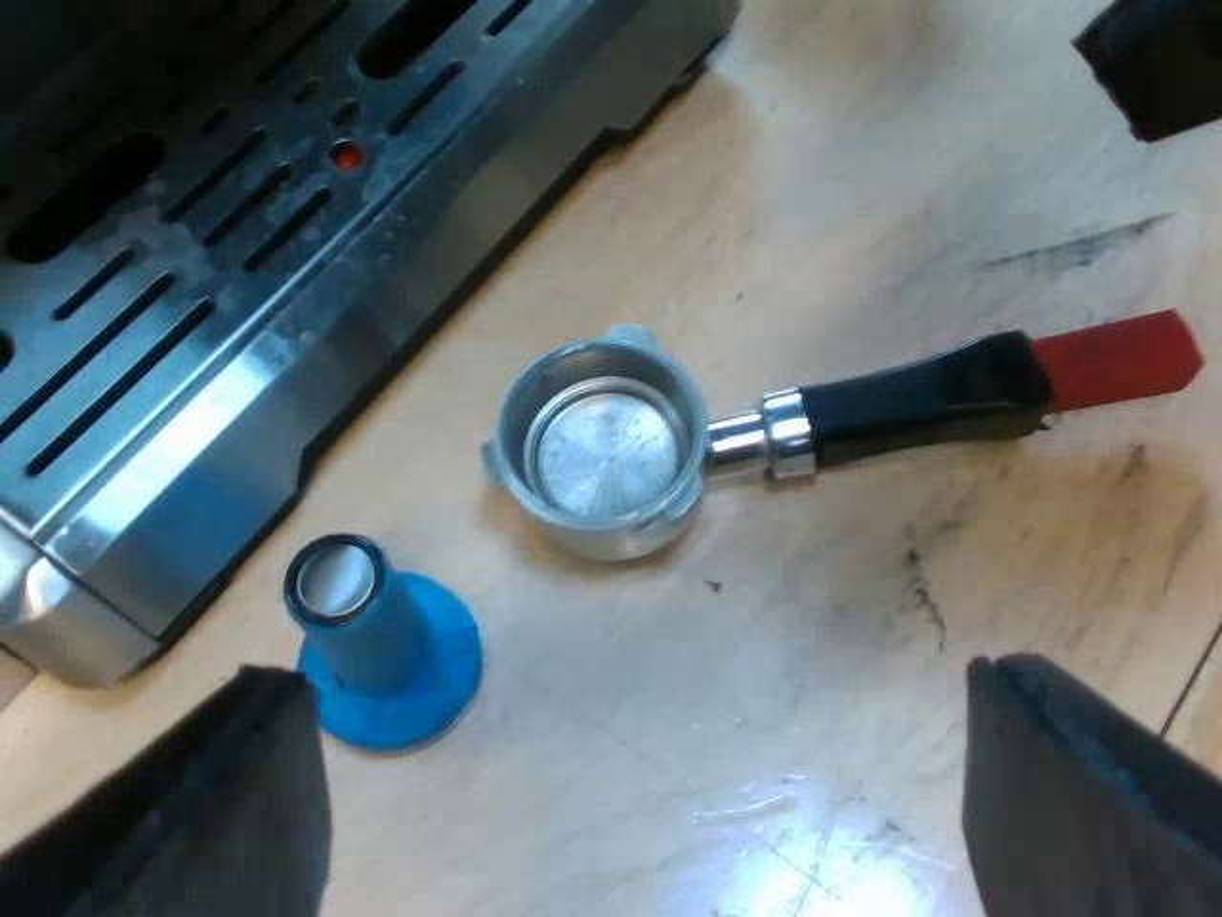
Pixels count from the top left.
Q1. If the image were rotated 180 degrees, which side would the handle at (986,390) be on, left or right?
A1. left

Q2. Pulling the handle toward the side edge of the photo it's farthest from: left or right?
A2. left

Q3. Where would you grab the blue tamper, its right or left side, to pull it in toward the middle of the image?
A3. right

